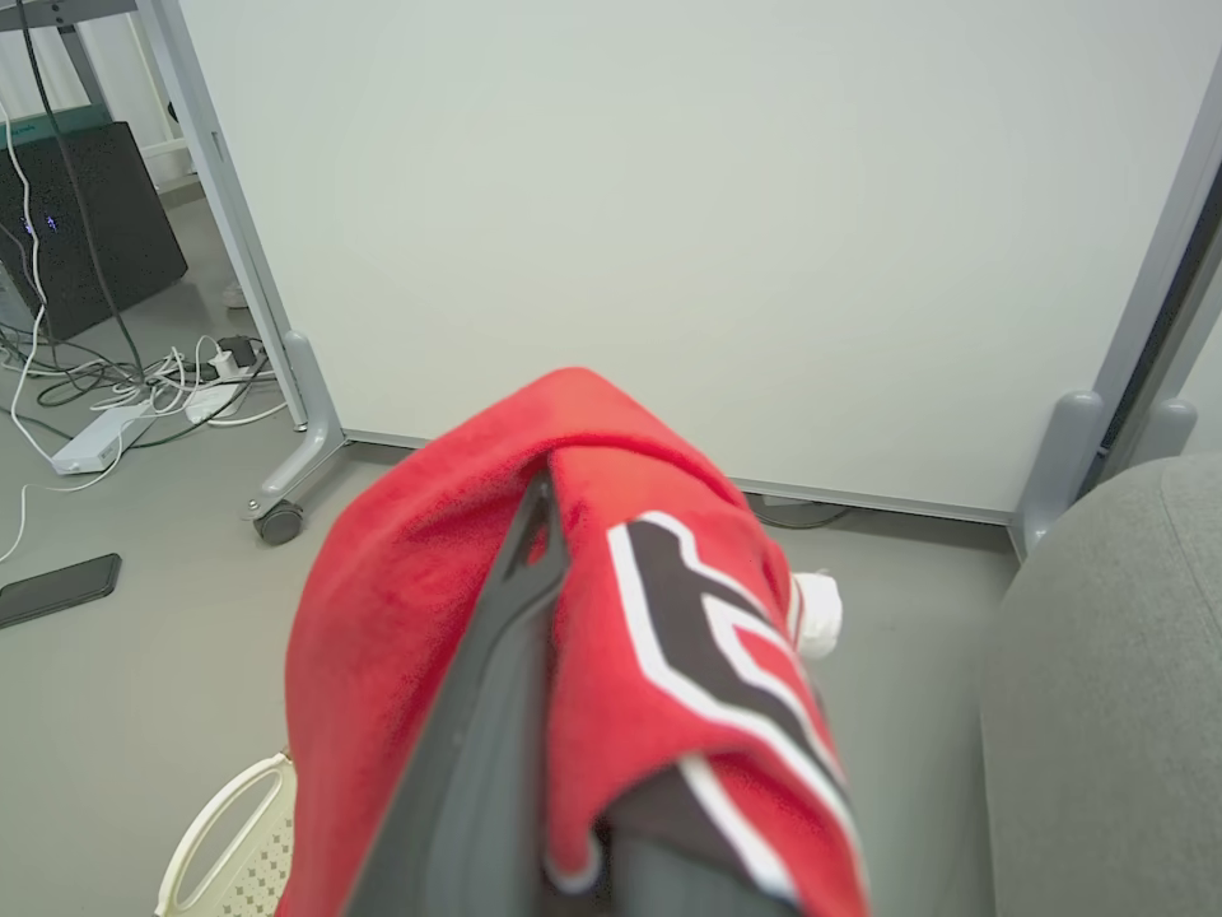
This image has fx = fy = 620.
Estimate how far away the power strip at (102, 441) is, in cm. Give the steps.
Physical size ≈ 20.6 cm
Edge pixels: (63, 476), (146, 404)
Size in the image = √((146 - 63)² + (476 - 404)²) = 110 px
Depth = focal length · physical size / size in the image = 620 · 20.6 / 110 = 116.1 cm
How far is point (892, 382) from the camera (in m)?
0.644
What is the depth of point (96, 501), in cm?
99.9
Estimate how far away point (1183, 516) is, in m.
0.324
